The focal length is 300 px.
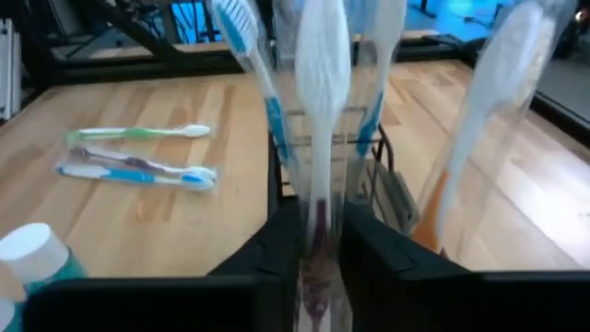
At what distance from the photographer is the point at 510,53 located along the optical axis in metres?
0.091

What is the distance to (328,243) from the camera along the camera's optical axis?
0.089 meters

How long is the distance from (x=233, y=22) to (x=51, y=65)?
52.9cm

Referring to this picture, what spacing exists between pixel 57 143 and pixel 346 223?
41.8 centimetres

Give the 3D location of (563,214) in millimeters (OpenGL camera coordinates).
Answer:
(235, -44, -259)

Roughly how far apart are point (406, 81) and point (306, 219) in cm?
44.3

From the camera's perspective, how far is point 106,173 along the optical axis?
1.032 ft

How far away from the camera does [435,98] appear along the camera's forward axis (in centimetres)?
42.7

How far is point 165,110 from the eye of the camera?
0.426 metres

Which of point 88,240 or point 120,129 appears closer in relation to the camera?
point 88,240

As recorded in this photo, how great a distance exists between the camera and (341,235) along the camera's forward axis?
0.095 m

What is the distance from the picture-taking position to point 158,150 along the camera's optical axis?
0.350m

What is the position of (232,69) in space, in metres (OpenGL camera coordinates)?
(-0.103, 0.161, -0.513)

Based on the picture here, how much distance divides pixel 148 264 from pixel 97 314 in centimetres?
22.8

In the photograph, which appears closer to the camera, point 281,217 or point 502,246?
point 281,217

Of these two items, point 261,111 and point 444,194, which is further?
point 261,111

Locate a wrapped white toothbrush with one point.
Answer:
[321,64]

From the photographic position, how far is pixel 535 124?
36.8 centimetres
